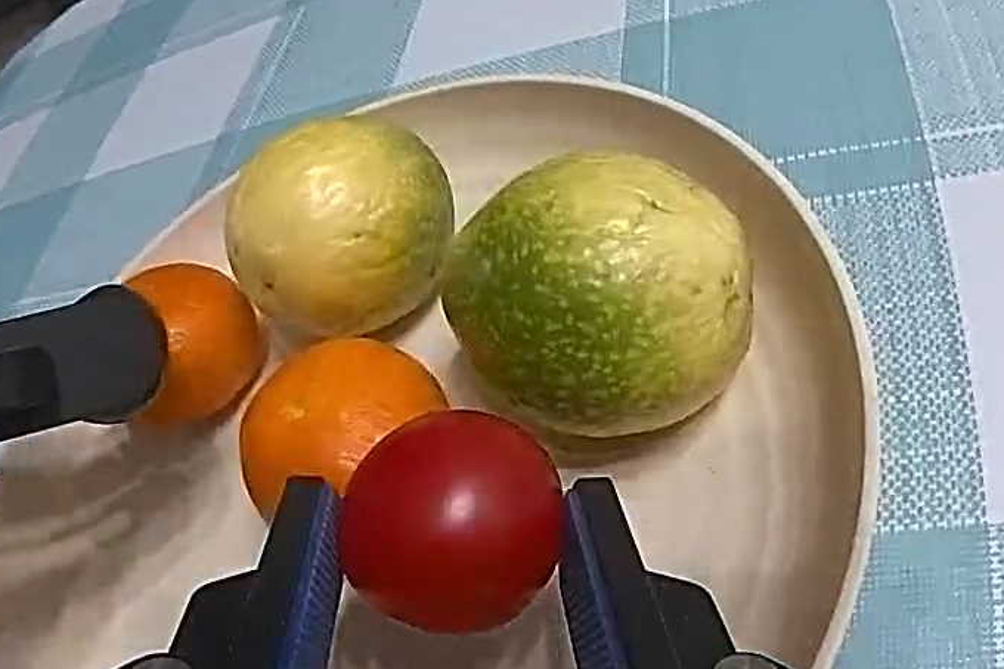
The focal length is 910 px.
If I add a logo on one half, which half keeps it off the part of the cream plate at 824,300, right or left? Left.
Seen from the camera, which direction should I sweep my arm to get from the green fruit at 595,291 over to the yellow fruit at 340,228: left or right? Left.
After a quarter turn clockwise of the image, which of the red tomato at 452,523 or the green fruit at 595,291 lies closer to the right edge? The green fruit.
After turning the image a quarter turn clockwise, would the yellow fruit at 340,228 sit above or below the green fruit at 595,291? Above.
If the picture were mirrored top-to-bottom, would the green fruit at 595,291 then sit nearer the bottom edge than the red tomato at 452,523? Yes.
Pulling the cream plate at 824,300 toward the side edge of the photo it's farthest from: left or right? Left.
